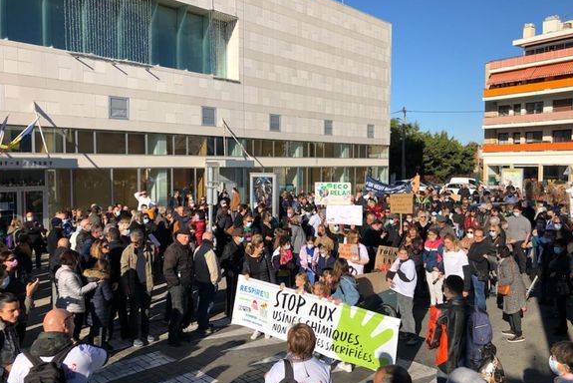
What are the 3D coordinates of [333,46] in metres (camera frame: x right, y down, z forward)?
(3.28, -10.14, 34.71)

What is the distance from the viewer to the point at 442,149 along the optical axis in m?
61.7

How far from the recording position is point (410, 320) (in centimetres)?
849

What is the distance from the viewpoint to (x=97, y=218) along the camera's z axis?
41.9ft

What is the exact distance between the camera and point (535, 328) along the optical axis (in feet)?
30.9

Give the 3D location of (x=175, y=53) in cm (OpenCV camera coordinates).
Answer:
(-563, -703, 2535)

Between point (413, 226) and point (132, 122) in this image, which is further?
point (132, 122)

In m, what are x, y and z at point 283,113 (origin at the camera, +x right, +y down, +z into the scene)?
(-0.19, -4.95, 31.45)

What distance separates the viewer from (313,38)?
108 ft

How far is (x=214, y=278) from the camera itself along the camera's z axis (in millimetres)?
8674

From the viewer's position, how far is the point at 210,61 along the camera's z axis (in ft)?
89.1

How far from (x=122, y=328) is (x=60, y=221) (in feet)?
17.9

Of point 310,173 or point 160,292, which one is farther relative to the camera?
point 310,173

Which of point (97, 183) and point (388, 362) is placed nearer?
point (388, 362)

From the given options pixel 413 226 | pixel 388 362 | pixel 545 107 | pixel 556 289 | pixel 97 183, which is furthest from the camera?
pixel 545 107

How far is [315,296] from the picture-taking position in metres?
7.19

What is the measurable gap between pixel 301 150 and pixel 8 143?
1826cm

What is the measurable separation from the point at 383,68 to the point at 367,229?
2989cm

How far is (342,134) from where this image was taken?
119ft

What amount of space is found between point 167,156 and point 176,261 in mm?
17540

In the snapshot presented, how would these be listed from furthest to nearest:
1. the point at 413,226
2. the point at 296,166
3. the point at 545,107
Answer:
1. the point at 545,107
2. the point at 296,166
3. the point at 413,226

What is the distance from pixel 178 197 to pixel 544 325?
17.1 metres

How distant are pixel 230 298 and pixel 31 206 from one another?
44.6 feet
